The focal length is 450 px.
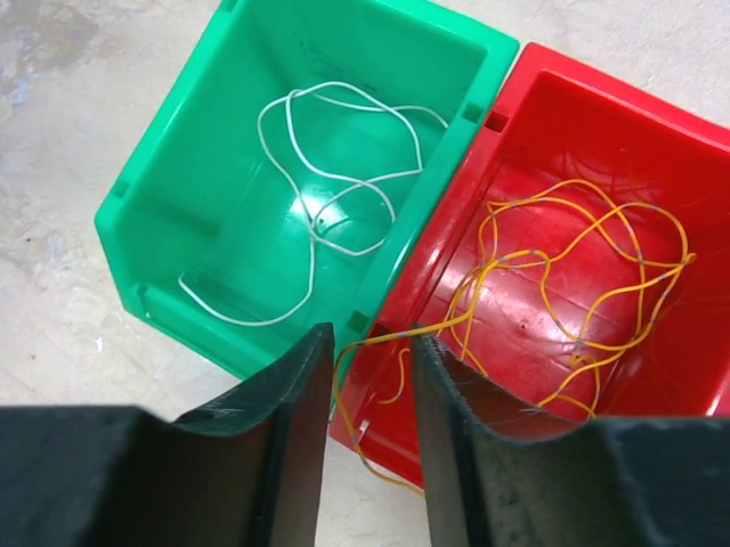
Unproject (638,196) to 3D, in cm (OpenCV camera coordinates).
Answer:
(12.3, -3.9, 20.7)

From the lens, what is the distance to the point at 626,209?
222mm

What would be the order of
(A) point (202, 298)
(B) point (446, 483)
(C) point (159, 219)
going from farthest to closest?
1. (A) point (202, 298)
2. (C) point (159, 219)
3. (B) point (446, 483)

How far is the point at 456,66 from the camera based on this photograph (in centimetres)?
18.6

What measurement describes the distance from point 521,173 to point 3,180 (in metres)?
0.31

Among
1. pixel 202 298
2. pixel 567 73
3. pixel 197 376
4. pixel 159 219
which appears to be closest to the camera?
pixel 567 73

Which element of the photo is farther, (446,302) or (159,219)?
(446,302)

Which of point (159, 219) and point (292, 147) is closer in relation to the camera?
point (159, 219)

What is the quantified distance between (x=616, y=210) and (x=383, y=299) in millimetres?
137

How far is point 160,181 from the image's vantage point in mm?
190

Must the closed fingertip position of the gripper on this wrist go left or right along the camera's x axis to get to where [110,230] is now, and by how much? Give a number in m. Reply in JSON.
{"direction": "left", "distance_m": 0.107}

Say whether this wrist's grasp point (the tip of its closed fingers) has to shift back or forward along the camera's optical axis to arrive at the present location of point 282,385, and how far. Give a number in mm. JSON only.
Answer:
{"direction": "back", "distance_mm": 59}

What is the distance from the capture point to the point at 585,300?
8.92 inches

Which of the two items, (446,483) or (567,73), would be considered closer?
(446,483)

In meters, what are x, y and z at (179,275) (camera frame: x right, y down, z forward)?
(-0.100, -0.003, 0.230)

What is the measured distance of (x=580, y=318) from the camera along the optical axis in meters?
0.23

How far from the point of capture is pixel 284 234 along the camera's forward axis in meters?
0.25

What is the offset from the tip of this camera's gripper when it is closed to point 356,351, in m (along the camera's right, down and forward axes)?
(-0.005, 0.008, 0.014)

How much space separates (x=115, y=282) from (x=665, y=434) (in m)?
0.23

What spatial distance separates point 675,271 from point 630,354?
4.4 cm

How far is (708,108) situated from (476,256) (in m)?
0.14

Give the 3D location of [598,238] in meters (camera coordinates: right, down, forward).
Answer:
(0.115, -0.021, 0.229)

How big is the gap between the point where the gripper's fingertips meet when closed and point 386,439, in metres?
0.09

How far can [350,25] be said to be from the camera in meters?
0.20

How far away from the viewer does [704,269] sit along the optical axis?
7.50 inches

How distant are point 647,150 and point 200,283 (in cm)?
22.0

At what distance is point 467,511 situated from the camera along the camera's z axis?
6.1 cm
